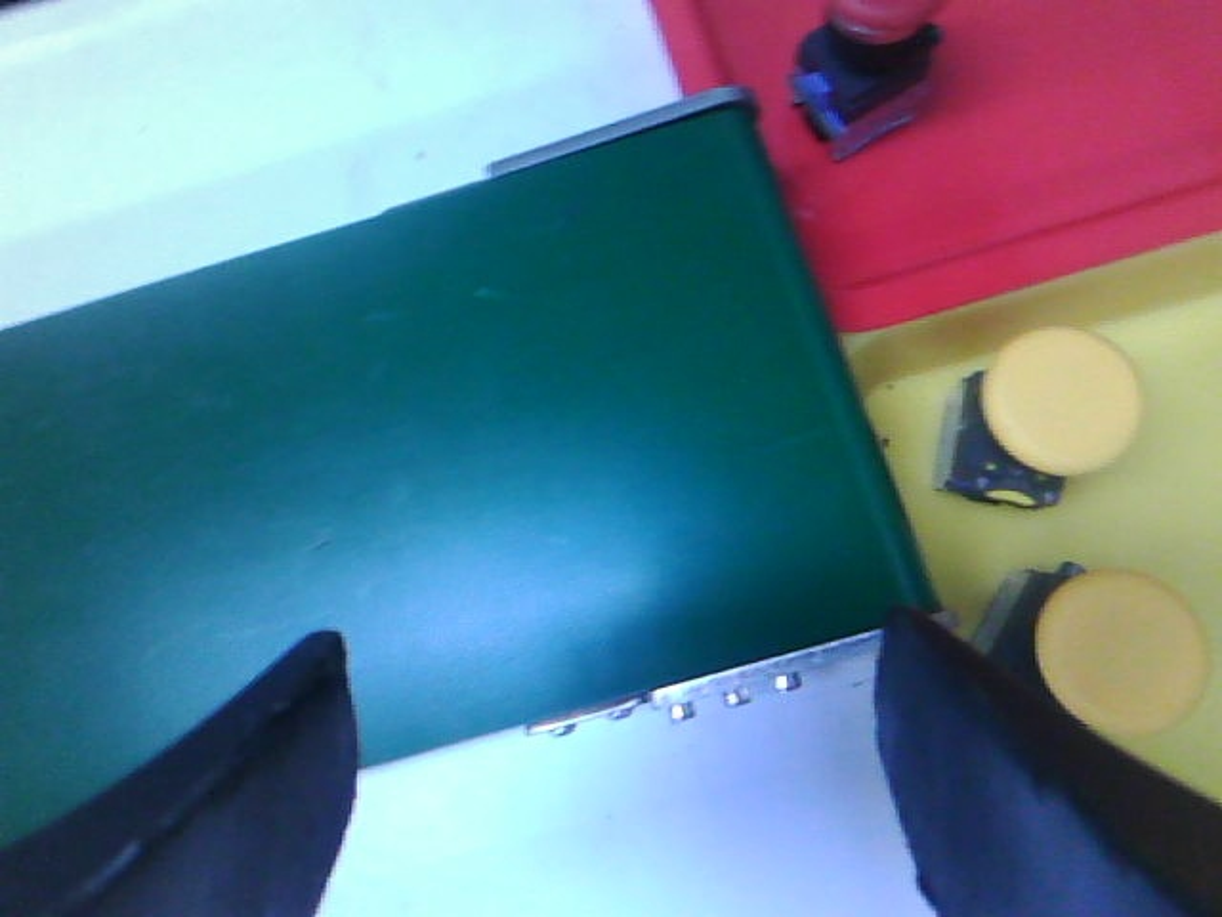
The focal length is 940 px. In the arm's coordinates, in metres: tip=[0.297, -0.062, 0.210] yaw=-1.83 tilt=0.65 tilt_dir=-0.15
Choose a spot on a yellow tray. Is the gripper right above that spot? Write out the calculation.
Yellow tray: pixel (1142, 514)
Spot straight below the gripper: (670, 705)
Gap right in the image ≈ 0.149 m
Gap up in the image ≈ 0.057 m
Image right, in the arm's axes = (cos(yaw), sin(yaw)) = (cos(-1.83), sin(-1.83)) = (-0.256, -0.967)
Image up, in the arm's axes = (-sin(yaw), cos(yaw)) = (0.967, -0.256)
Move = gap right × image right + gap up × image up = 0.149 × (-0.256, -0.967) + 0.057 × (0.967, -0.256) = (0.017, -0.159) m
Goal = tip + move = (0.297, -0.062) + (0.017, -0.159) = (0.314, -0.221) m
Length of the move = √(0.017² + (-0.159)²) = 0.160 m
Lined up (within 0.02 m)? 0.160 ≥ 0.02, so no
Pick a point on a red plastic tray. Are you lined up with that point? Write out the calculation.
Red plastic tray: pixel (1062, 153)
Spot straight below the gripper: (670, 705)
Gap right in the image ≈ 0.139 m
Gap up in the image ≈ 0.182 m
Image right, in the arm's axes = (cos(yaw), sin(yaw)) = (cos(-1.83), sin(-1.83)) = (-0.256, -0.967)
Image up, in the arm's axes = (-sin(yaw), cos(yaw)) = (0.967, -0.256)
Move = gap right × image right + gap up × image up = 0.139 × (-0.256, -0.967) + 0.182 × (0.967, -0.256) = (0.140, -0.181) m
Goal = tip + move = (0.297, -0.062) + (0.140, -0.181) = (0.437, -0.243) m
Length of the move = √(0.140² + (-0.181)²) = 0.229 m
Lined up (within 0.02 m)? 0.229 ≥ 0.02, so no
